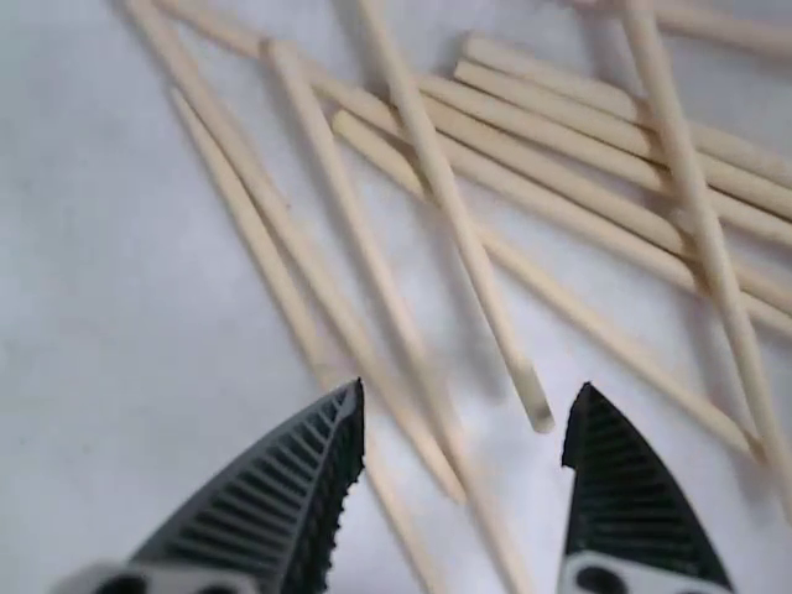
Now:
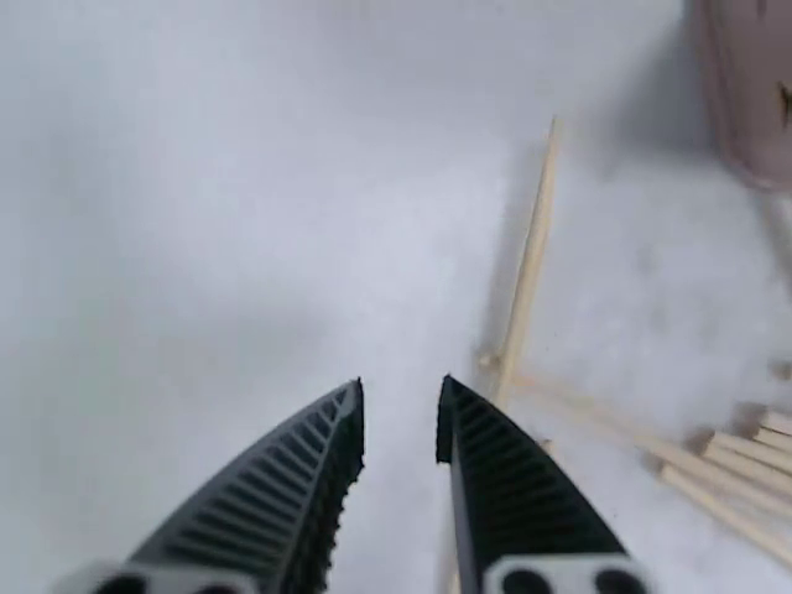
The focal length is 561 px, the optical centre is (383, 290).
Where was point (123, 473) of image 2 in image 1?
out of view
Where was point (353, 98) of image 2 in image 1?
out of view
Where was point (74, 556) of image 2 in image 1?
out of view
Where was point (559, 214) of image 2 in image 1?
out of view
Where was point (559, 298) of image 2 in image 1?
out of view
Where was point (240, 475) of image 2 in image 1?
on the gripper
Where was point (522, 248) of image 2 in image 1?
out of view
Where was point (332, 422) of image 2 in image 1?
on the gripper
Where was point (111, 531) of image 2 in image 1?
out of view
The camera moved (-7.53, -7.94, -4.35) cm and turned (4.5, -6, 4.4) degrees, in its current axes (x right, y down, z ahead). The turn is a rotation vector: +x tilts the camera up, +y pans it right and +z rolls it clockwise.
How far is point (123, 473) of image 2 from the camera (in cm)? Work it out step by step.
Match in image 1: out of view, so can't triangulate
Depth ≈ 18.9 cm
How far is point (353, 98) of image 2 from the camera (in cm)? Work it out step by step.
Match in image 1: out of view, so can't triangulate
Depth ≈ 15.3 cm
